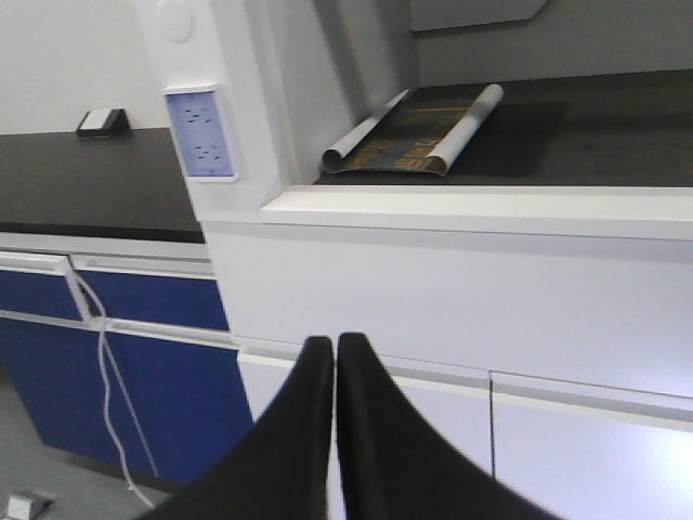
What depth does the camera see point x=263, y=239 at in millimeters? Answer in JSON. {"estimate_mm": 638}
What depth does the camera see the pale blue socket panel located at x=200, y=134 at in millimeters? Answer in JSON. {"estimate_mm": 577}
What depth does the camera see point x=102, y=324 at in millimeters? Answer in JSON. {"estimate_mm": 1027}
What depth does the camera see point x=510, y=382 at in millimeters? Answer in JSON. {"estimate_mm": 607}
What depth does the camera see point x=507, y=17 at in millimeters? Answer in JSON. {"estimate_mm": 1132}
What depth does the camera see point x=628, y=306 at in millimeters? Answer in JSON. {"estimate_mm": 520}
